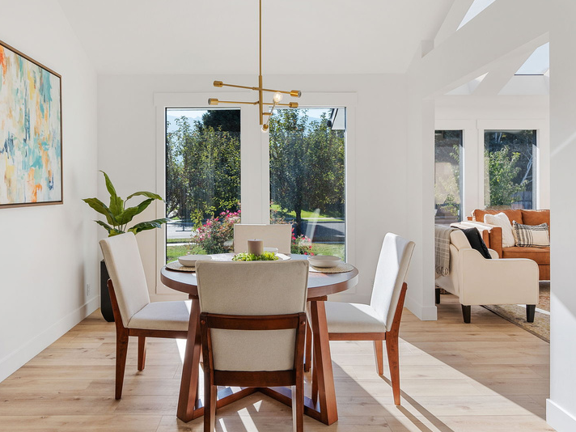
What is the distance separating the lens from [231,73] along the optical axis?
4.75 m

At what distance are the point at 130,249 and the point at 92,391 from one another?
0.87 metres

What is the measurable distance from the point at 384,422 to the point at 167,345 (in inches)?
72.6

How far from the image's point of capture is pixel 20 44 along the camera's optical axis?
3167 millimetres

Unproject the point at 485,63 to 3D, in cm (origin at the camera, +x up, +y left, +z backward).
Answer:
(101, -130, -326)

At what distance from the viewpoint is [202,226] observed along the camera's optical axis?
16.2ft

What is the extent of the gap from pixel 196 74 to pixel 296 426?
3.65m

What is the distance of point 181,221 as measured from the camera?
4.92 m

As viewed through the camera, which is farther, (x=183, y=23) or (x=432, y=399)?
(x=183, y=23)

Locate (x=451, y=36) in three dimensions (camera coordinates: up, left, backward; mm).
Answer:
(1384, -1250, -3750)

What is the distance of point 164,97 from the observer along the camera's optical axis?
4765 mm

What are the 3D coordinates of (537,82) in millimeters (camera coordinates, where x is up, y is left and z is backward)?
(1796, -3339, -6679)

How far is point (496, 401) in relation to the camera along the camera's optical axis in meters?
2.82

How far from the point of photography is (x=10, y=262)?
10.0ft

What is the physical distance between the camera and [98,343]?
12.1ft

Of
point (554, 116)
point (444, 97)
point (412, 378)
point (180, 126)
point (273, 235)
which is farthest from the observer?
point (444, 97)

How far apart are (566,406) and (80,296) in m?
3.73

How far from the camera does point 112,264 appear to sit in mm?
2660

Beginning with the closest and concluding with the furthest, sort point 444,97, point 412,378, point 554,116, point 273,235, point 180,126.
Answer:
1. point 554,116
2. point 412,378
3. point 273,235
4. point 180,126
5. point 444,97

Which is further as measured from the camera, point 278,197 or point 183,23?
point 278,197

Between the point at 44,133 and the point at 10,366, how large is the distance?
5.42 ft

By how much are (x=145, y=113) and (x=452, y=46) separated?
291 centimetres
